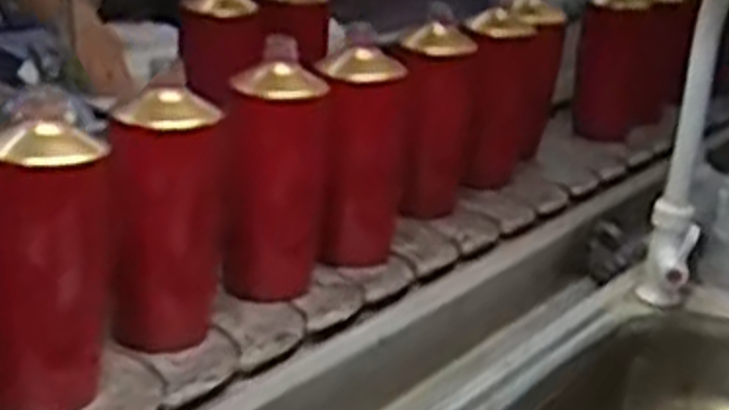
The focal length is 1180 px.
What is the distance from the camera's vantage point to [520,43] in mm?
1120

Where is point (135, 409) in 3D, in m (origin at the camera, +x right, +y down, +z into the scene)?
(-0.145, 0.129, 0.743)

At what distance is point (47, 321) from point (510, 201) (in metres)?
0.513

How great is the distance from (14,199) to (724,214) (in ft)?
2.011

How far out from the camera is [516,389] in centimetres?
83.2

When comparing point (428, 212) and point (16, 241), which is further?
point (428, 212)

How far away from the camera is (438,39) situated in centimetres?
102.6

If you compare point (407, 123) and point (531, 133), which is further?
point (531, 133)

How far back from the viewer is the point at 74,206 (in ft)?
2.341

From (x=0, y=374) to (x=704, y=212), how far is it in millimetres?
608

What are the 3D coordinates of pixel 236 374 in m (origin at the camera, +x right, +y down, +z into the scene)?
(-0.086, 0.114, 0.791)

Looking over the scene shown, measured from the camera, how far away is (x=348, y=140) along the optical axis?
3.012ft

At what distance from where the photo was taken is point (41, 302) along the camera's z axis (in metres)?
0.727

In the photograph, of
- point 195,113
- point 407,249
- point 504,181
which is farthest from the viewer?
point 504,181

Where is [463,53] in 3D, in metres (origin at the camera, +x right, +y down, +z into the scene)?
(0.087, -0.134, 1.041)

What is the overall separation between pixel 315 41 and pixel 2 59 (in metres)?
0.527

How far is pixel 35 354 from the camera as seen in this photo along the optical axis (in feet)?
2.414

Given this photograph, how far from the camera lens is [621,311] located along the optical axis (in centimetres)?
96.1

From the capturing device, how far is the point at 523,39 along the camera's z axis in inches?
43.99

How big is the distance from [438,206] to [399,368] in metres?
0.247

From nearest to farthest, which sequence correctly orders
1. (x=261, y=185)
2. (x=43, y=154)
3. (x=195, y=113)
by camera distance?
1. (x=43, y=154)
2. (x=195, y=113)
3. (x=261, y=185)

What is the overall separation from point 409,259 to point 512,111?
236mm

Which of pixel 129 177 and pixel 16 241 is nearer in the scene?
pixel 16 241
